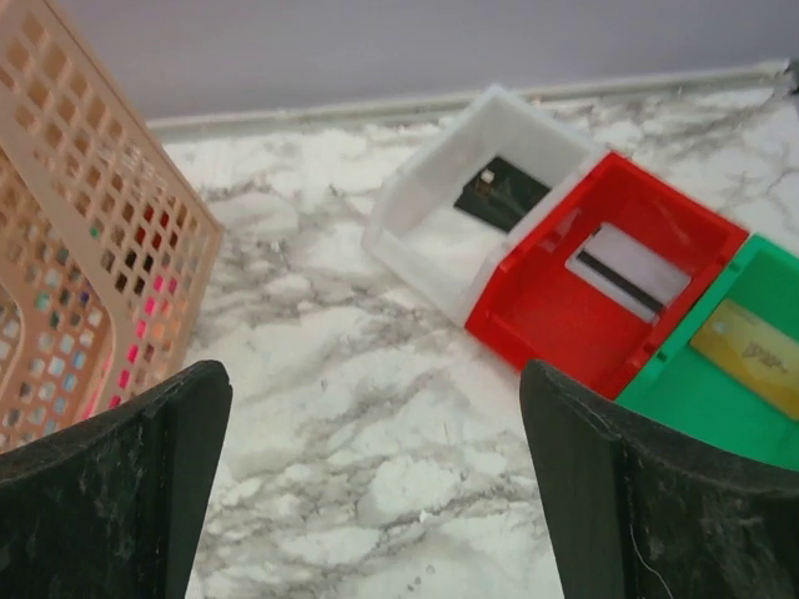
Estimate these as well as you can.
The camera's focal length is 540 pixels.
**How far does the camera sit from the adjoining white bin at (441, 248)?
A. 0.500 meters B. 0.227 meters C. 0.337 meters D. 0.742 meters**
A

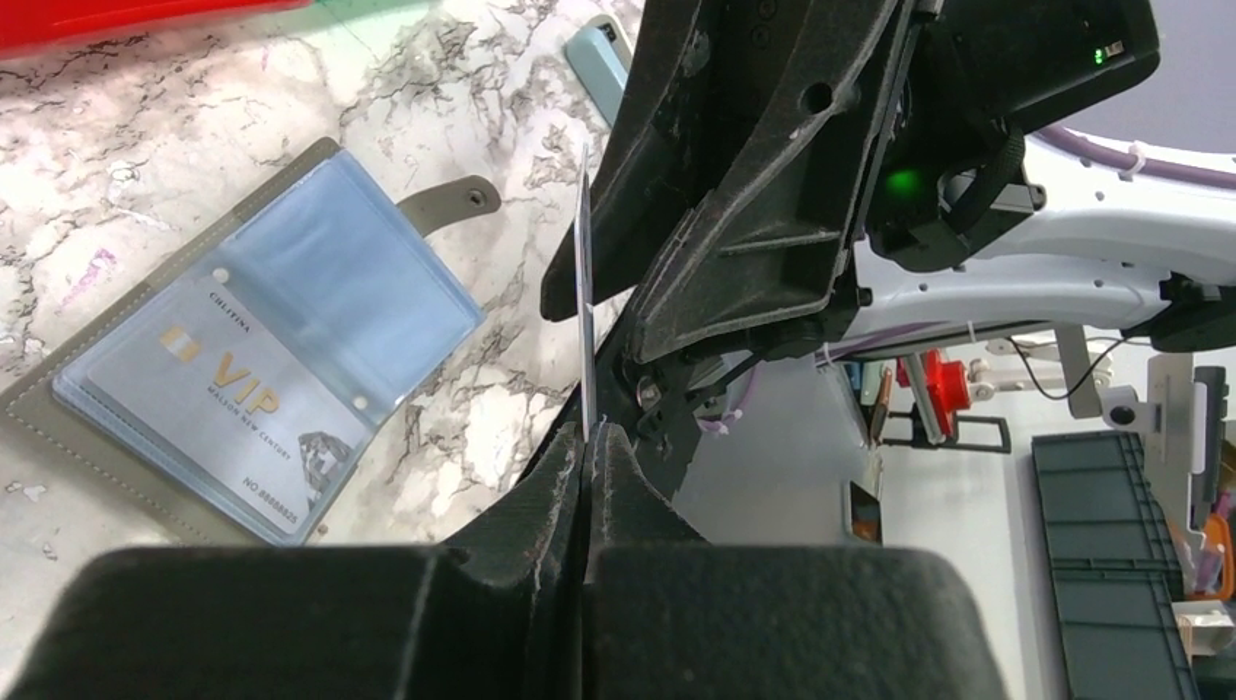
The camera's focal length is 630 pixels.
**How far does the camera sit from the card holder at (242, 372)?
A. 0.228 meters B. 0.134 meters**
A

